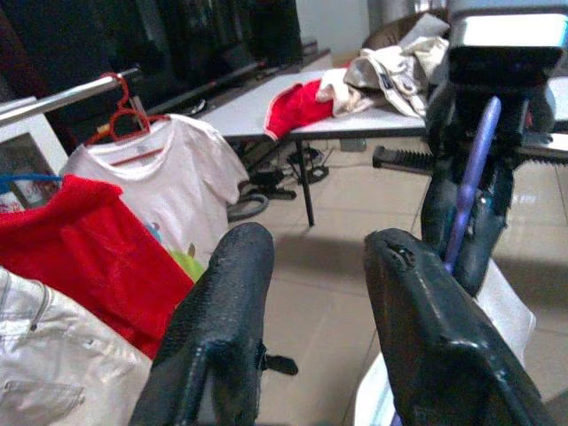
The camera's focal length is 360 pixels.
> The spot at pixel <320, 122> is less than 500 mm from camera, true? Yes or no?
no
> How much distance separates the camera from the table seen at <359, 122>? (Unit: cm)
approximately 81.2 cm
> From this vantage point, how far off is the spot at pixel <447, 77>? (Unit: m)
approximately 0.184 m
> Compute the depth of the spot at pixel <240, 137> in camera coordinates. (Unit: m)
approximately 0.881 m
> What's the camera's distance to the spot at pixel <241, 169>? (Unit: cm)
approximately 94.0 cm
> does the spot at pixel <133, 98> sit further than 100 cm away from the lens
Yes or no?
no
